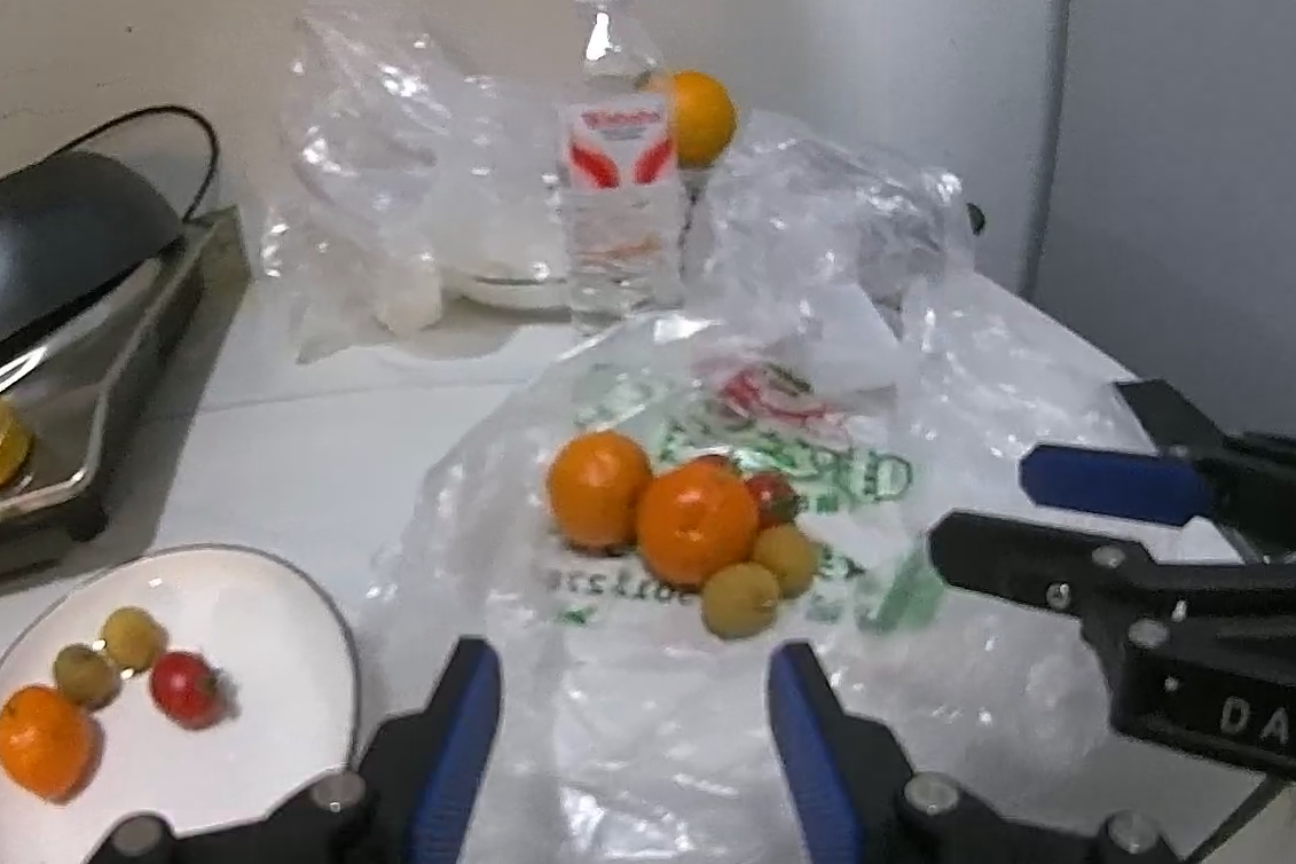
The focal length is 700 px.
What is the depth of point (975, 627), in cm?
23.6
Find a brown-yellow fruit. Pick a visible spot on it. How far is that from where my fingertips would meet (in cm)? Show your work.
Where the fingertips would meet: pixel (625, 668), depth ~ 13.1 cm
Brown-yellow fruit: pixel (745, 595), depth ~ 23.8 cm
Forward = object depth - fingertip depth = 23.8 - 13.1 = 10.7 cm
Right of the fingertips ~ 4.1 cm
Down from the fingertips ~ 0.3 cm
Straight-line distance = sqrt(forward**2 + right**2 + down**2) = sqrt(10.7**2 + 4.1**2 + 0.3**2) = 11.5 cm
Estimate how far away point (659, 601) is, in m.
0.263
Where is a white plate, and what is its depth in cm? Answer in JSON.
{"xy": [235, 605], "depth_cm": 24.2}
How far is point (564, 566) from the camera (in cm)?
27.8
